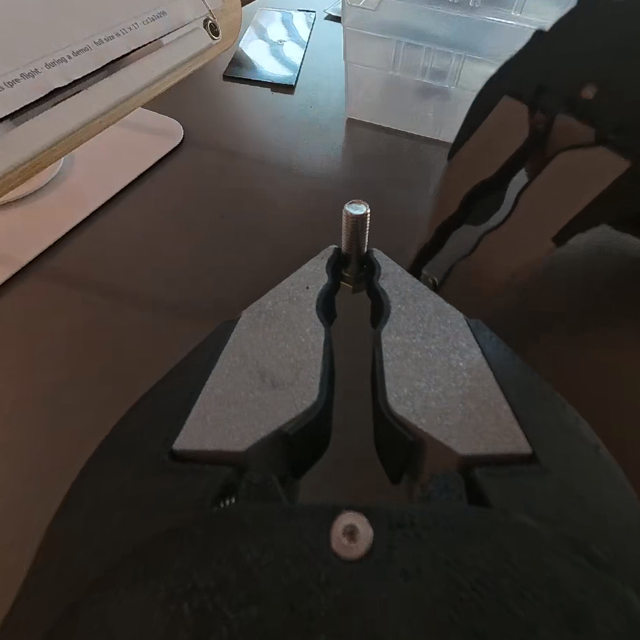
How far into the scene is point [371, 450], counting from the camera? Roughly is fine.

approximately 18 cm

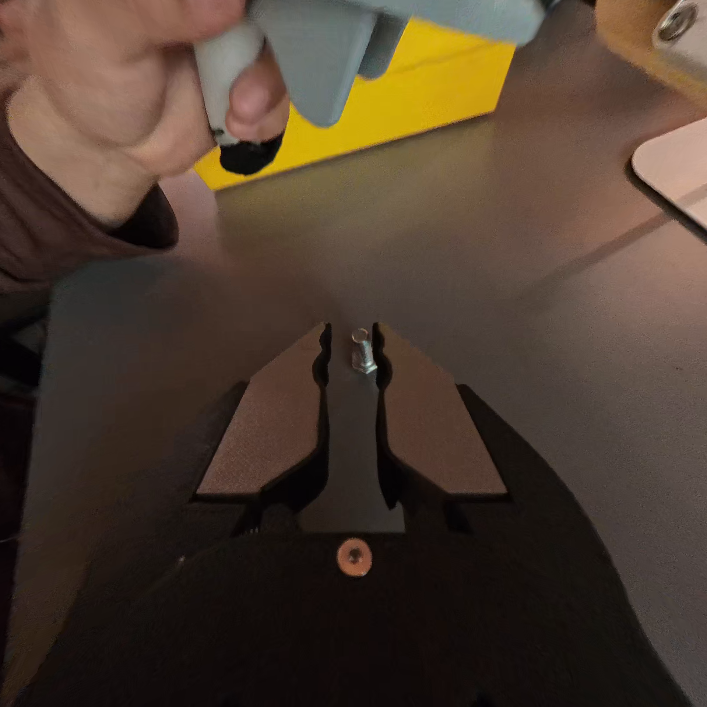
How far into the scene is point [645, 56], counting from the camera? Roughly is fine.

approximately 15 cm

